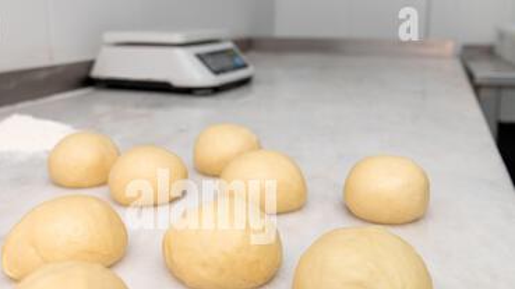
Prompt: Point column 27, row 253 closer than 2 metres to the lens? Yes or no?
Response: yes

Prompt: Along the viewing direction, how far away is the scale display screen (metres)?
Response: 2.11

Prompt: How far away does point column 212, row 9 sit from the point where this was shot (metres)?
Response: 2.83

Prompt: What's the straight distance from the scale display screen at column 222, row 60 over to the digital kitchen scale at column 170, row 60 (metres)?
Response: 0.15

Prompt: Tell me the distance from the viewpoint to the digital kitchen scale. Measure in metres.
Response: 2.02

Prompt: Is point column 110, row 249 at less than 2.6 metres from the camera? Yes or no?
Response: yes

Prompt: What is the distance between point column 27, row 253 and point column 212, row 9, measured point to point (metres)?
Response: 1.84

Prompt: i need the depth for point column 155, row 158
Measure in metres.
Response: 1.34

